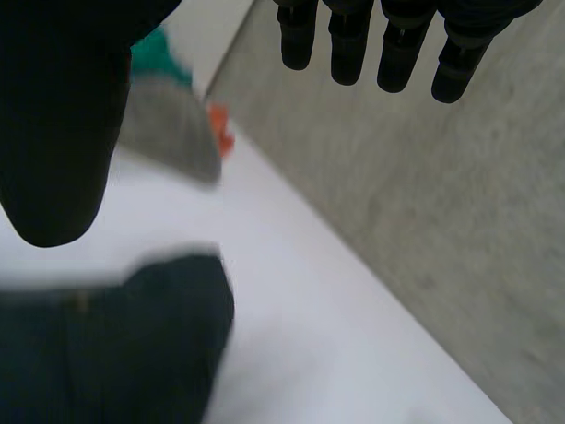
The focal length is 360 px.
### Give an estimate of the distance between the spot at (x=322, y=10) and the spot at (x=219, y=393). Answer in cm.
81.7 cm

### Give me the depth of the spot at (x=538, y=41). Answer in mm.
600 mm

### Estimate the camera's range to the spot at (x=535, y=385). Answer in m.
0.614 m

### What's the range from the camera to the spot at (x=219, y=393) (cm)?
35.4 cm

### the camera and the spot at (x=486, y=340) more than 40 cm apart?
Yes

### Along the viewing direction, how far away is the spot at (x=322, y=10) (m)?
0.835 m

